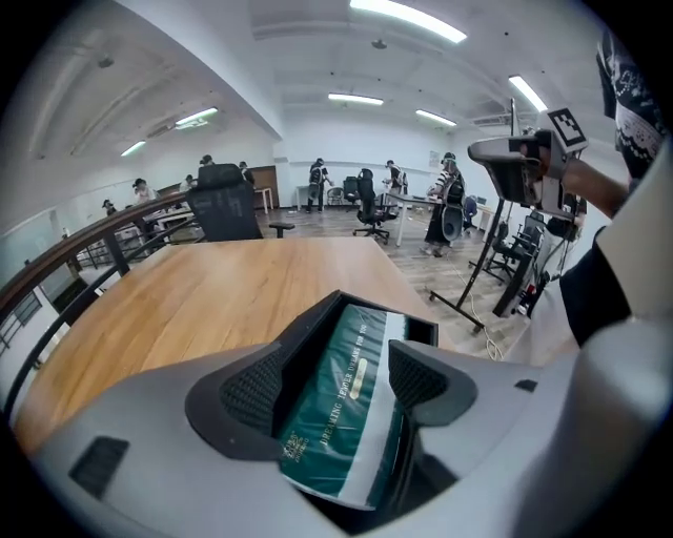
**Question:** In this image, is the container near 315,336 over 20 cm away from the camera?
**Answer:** No

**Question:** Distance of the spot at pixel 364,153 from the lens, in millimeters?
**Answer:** It's 4441 mm away.

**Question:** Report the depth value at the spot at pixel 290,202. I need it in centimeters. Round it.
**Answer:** Looks like 495 cm.

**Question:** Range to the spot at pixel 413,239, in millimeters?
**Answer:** Estimated at 2984 mm.

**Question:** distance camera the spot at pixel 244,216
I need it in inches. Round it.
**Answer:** Roughly 44 in from the viewpoint.

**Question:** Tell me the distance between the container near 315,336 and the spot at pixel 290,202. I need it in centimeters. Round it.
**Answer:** Best guess: 547 cm.

